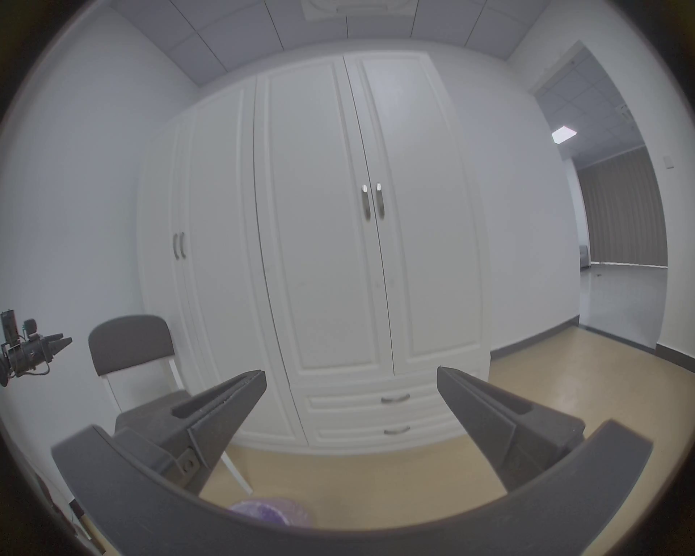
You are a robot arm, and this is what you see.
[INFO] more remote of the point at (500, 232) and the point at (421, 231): the point at (500, 232)
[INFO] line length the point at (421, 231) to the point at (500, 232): 96.8 centimetres
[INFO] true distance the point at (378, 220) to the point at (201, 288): 71.7 centimetres
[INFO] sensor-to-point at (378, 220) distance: 57.9 centimetres
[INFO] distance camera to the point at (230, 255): 61.4 centimetres
